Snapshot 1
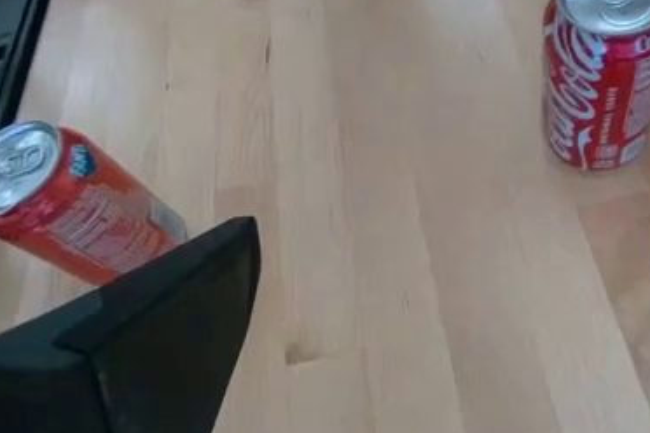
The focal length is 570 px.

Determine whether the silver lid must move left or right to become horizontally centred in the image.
Right
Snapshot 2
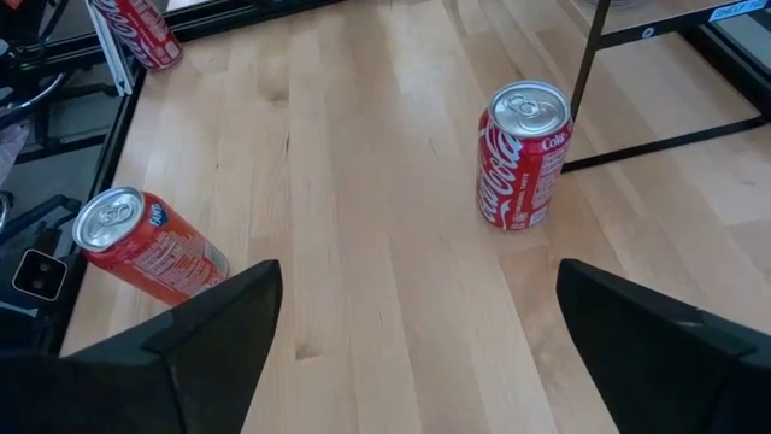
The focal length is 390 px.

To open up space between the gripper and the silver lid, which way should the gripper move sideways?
Right
